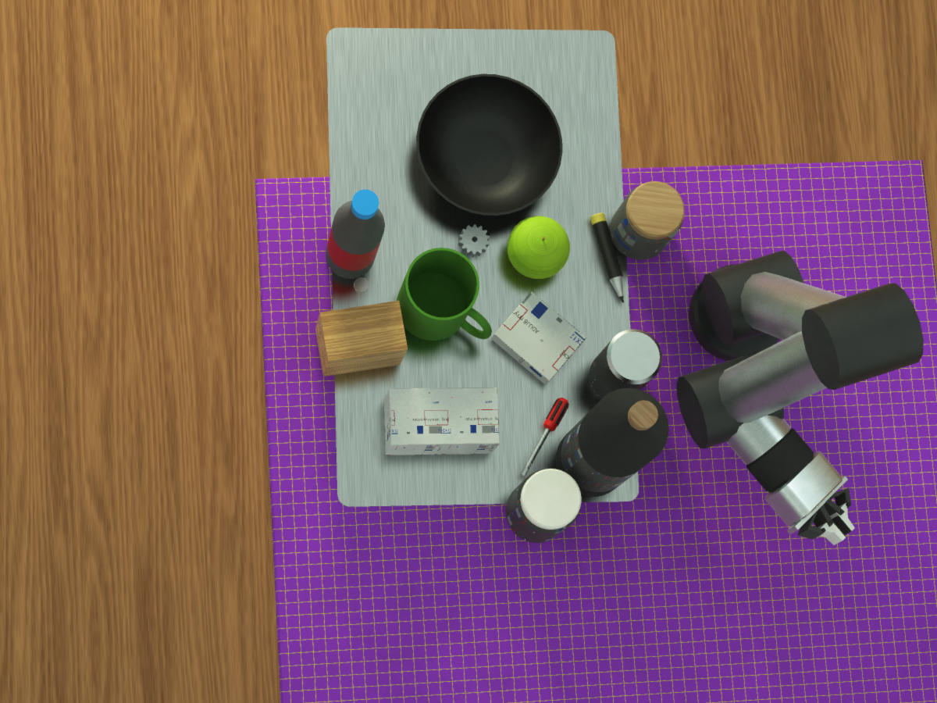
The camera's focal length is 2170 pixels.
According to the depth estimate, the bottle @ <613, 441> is 2.36 m from the camera.
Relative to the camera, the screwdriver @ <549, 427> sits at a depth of 2.60 m.
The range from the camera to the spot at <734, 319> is 2.53 m.
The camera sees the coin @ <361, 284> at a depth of 2.62 m.
